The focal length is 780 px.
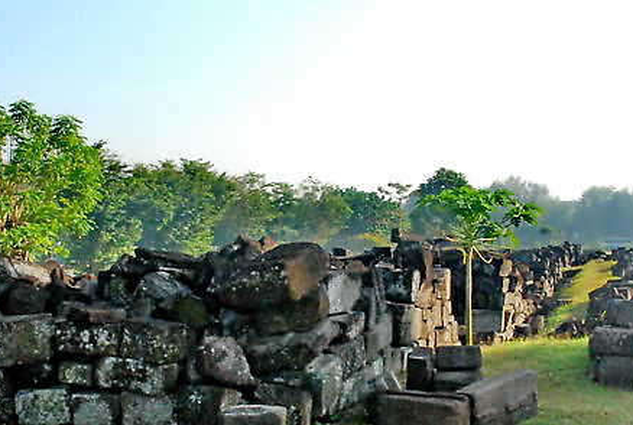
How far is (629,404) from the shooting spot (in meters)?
10.6

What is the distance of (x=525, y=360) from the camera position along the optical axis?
1391 centimetres

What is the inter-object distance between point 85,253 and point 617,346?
51.0 metres

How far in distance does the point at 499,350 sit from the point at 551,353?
122cm

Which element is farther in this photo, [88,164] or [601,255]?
[601,255]

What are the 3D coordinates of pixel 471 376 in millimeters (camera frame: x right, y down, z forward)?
(2187, 2311, 10789)

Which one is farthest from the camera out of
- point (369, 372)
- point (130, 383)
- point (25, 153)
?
point (25, 153)

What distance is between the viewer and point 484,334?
2103 centimetres

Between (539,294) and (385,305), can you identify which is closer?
(385,305)

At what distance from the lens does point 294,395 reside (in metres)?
8.38

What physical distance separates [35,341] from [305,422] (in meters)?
3.11

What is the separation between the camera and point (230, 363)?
840 centimetres

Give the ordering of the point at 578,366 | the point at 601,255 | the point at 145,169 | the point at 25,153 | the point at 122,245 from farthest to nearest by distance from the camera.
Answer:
the point at 145,169 → the point at 122,245 → the point at 601,255 → the point at 25,153 → the point at 578,366

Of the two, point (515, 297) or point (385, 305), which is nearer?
point (385, 305)

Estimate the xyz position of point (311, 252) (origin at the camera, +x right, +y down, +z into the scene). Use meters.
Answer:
(-0.06, 0.47, 9.09)

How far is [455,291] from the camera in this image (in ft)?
72.7

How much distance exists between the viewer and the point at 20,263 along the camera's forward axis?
32.1 feet

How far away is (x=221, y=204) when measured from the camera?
73.4 m

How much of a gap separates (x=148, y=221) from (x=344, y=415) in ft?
189

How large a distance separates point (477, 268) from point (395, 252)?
442 centimetres

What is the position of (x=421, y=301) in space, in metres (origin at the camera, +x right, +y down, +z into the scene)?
(2.37, 2.01, 17.44)

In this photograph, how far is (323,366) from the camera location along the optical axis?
8875 mm

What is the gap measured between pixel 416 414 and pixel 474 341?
477 inches
